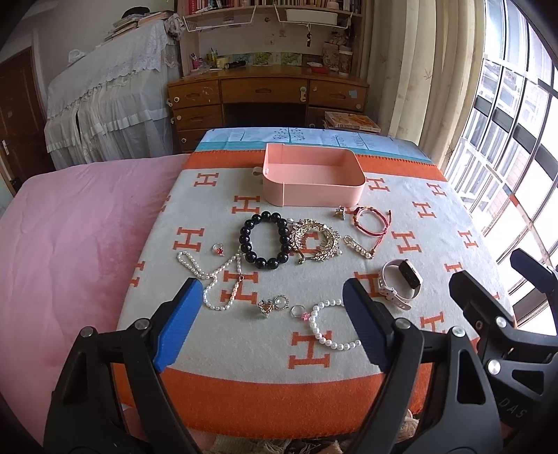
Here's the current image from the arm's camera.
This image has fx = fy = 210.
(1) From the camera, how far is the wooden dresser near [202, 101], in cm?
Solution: Maybe 110.3 cm.
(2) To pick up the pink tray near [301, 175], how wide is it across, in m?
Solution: That'd be about 0.194 m.
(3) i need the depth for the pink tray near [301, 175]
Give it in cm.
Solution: Roughly 41.9 cm from the viewpoint.
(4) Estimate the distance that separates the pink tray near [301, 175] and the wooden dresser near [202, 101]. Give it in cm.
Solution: Roughly 104.1 cm in a straight line.
